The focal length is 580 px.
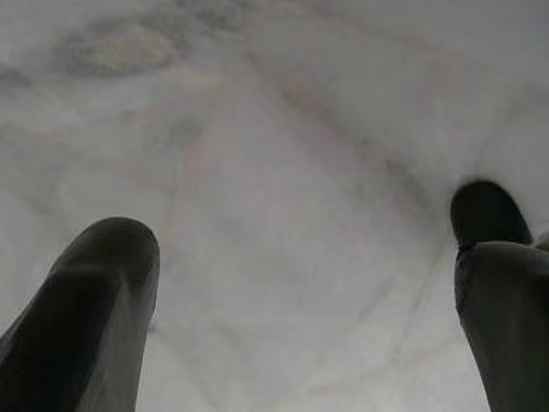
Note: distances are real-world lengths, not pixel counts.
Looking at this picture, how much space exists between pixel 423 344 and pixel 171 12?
1.597ft

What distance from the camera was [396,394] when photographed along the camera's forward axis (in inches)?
26.06

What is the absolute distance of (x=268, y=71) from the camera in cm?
66.0

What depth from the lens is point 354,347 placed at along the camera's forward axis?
26.22 inches

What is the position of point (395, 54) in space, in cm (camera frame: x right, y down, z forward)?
(13.2, -16.7, 63.3)

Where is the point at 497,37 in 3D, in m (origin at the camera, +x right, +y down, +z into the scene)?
(0.238, -0.180, 0.616)

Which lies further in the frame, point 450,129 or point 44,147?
point 44,147

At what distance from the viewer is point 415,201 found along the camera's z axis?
642mm

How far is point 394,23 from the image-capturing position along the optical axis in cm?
63.2

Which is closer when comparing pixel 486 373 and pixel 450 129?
pixel 486 373

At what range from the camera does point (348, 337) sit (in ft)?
2.185

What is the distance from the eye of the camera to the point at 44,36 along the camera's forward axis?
722mm

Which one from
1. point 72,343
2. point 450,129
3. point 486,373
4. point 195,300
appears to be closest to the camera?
point 72,343

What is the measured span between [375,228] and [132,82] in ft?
1.118

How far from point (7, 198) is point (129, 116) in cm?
20.5

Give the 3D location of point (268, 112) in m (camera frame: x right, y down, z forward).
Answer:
(-0.009, -0.108, 0.663)

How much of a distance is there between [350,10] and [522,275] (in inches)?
23.72

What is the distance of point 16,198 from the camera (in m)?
0.738

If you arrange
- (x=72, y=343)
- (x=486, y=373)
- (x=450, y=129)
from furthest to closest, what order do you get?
(x=450, y=129) > (x=486, y=373) > (x=72, y=343)

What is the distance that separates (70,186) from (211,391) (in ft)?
1.024

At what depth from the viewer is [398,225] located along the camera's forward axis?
2.124ft

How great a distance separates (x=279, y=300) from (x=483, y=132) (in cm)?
29.7

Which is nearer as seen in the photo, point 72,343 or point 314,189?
point 72,343
